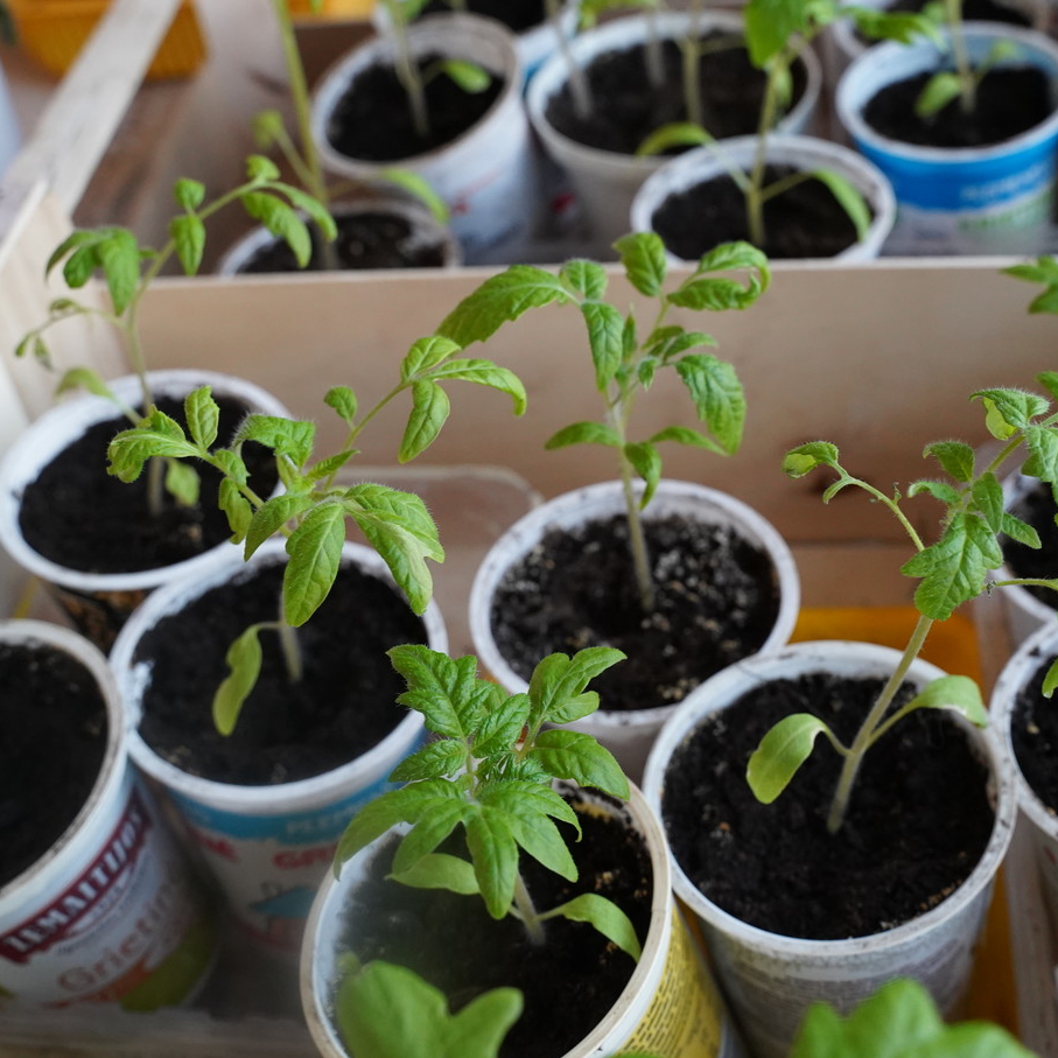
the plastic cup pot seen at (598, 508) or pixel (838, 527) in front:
plastic cup pot seen at (598, 508)
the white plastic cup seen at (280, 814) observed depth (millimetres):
483
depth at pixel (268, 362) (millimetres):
606
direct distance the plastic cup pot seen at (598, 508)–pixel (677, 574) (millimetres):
34
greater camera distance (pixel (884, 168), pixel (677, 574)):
pixel (884, 168)
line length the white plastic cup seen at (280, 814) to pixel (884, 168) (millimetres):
326
